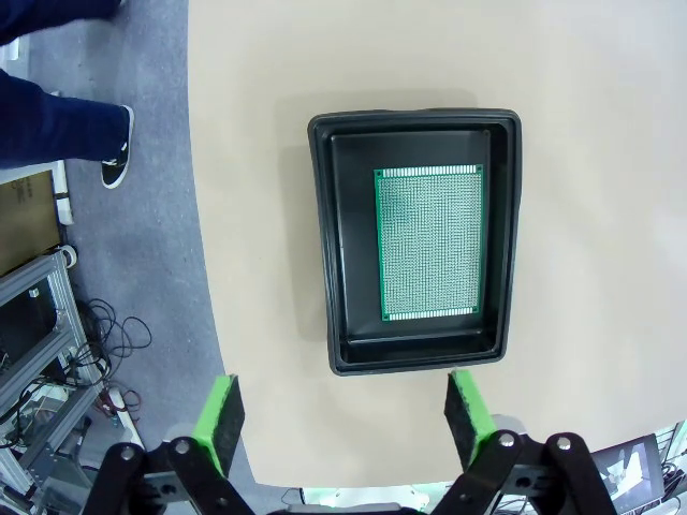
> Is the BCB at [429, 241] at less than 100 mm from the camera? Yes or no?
no
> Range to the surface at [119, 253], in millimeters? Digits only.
1216
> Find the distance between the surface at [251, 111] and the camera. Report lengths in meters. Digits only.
0.250
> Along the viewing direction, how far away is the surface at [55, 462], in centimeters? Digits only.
90.3
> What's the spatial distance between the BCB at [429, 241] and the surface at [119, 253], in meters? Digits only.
1.274
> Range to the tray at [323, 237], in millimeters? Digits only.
249
